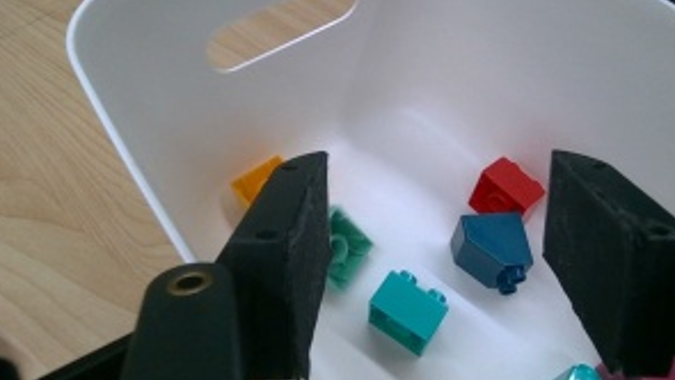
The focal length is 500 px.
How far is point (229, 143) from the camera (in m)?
0.25
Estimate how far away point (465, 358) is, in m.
0.24
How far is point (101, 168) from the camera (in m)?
0.29
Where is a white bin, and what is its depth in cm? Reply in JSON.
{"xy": [504, 51], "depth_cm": 24.7}
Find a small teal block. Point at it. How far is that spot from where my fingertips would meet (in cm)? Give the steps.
Where the fingertips would meet: at (436, 191), depth ≈ 11.2 cm
Small teal block: at (410, 307), depth ≈ 22.3 cm
Forward = object depth - fingertip depth = 22.3 - 11.2 = 11.1 cm
Right of the fingertips ≈ -0.2 cm
Down from the fingertips ≈ 6.0 cm
Total distance = √(forward² + right² + down²) = √(11.1² + (-0.2)² + 6.0²) = 12.6 cm
